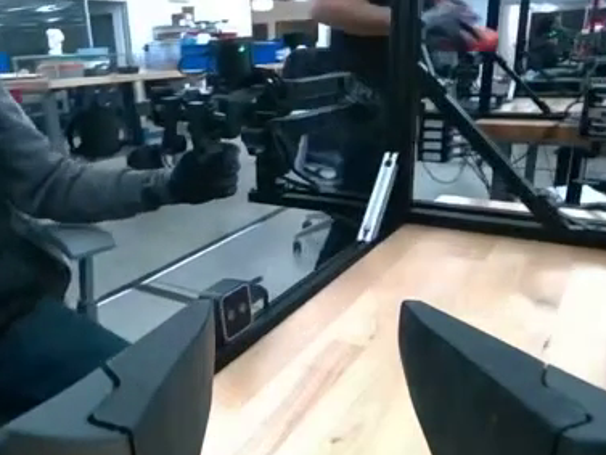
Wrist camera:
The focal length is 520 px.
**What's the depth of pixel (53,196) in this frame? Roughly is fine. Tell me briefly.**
The distance between the lens and pixel (53,196) is 71 cm.

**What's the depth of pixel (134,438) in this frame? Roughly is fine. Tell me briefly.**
The distance between the lens and pixel (134,438) is 6 cm.

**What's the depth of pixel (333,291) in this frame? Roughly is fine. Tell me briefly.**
The distance between the lens and pixel (333,291) is 59 cm.

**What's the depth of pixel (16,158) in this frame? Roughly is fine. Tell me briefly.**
The distance between the lens and pixel (16,158) is 68 cm.

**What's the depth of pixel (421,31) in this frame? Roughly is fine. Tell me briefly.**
The distance between the lens and pixel (421,31) is 75 cm.

